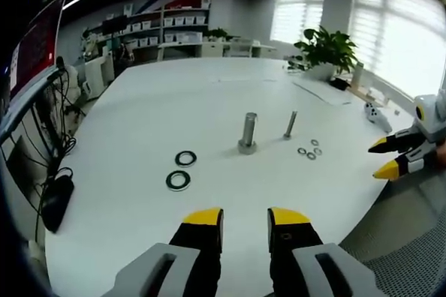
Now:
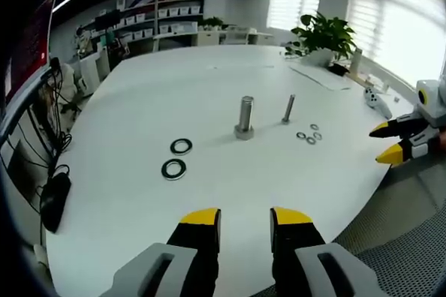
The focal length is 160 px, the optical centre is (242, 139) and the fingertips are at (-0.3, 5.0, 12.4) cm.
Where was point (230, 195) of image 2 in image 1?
[233, 206]
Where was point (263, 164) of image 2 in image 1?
[264, 178]
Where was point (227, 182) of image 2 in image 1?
[230, 194]
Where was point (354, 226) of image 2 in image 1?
[352, 239]
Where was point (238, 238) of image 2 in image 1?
[240, 246]
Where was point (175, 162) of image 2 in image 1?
[179, 174]
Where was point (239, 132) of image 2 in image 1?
[243, 147]
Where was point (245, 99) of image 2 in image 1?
[248, 115]
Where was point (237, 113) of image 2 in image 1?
[241, 128]
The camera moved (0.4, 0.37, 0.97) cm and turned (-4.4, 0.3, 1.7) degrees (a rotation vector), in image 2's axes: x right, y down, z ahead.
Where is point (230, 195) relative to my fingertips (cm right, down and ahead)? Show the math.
Match in image 1: (233, 206)
Lens distortion: small
Without the rotation = (233, 206) rotated by (4.4, -0.3, -1.7) degrees = (234, 192)
Parallax in x = 234 - 230 = 4 px, too small to triangulate
Depth by eye ~ 18.4 cm
Right of the camera ~ -1.4 cm
Down from the camera ~ 6.8 cm
From the fingertips = (right, down, depth) - fingertips = (-1.4, 6.8, 18.4) - (-0.3, 5.0, 12.4) = (-1.1, 1.8, 6.0) cm
Would closing now pinch that exact spot? no
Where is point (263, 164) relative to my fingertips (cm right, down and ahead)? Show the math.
Match in image 1: (264, 178)
Lens distortion: small
Without the rotation = (264, 178) rotated by (4.4, -0.3, -1.7) degrees = (264, 165)
Parallax in x = 264 - 263 = 1 px, too small to triangulate
Depth by eye ~ 22.3 cm
Right of the camera = (x - centre x) * depth / focal length = (263 - 242) * 22.3 / 160 = 2.9 cm
Down from the camera = (y - centre y) * depth / focal length = (164 - 139) * 22.3 / 160 = 3.5 cm
From the fingertips = (right, down, depth) - fingertips = (2.9, 3.5, 22.3) - (-0.3, 5.0, 12.4) = (3.2, -1.5, 9.9) cm
Would closing now pinch that exact spot? no
